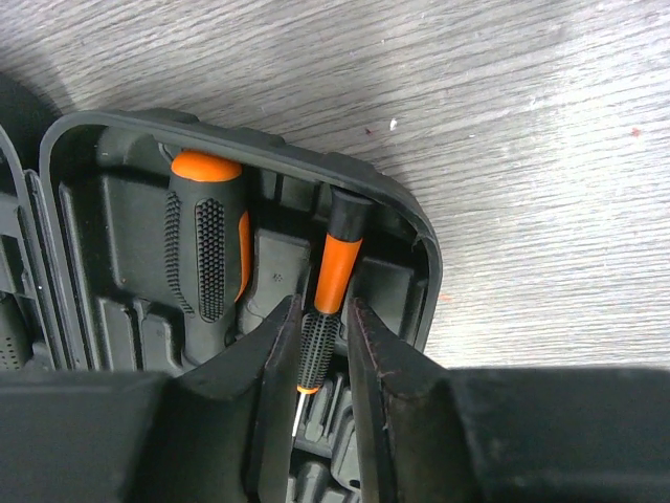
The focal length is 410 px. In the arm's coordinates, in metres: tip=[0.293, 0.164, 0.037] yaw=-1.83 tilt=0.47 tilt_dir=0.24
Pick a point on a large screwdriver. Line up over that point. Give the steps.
Large screwdriver: pixel (207, 240)
Spot straight below the gripper: (323, 305)
Error right in the picture ~ -0.036 m
Error up in the picture ~ 0.027 m
Picture right, in the arm's axes = (cos(yaw), sin(yaw)) = (cos(-1.83), sin(-1.83)) = (-0.256, -0.967)
Picture up, in the arm's axes = (-sin(yaw), cos(yaw)) = (0.967, -0.256)
Move = error right * picture right + error up * picture up = -0.036 * (-0.256, -0.967) + 0.027 * (0.967, -0.256) = (0.035, 0.028) m
New position = tip + move = (0.293, 0.164) + (0.035, 0.028) = (0.328, 0.192) m
Length of the move = sqrt(0.035**2 + 0.028**2) = 0.045 m
Lined up before moving (within 0.02 m)? 0.045 >= 0.02, so no
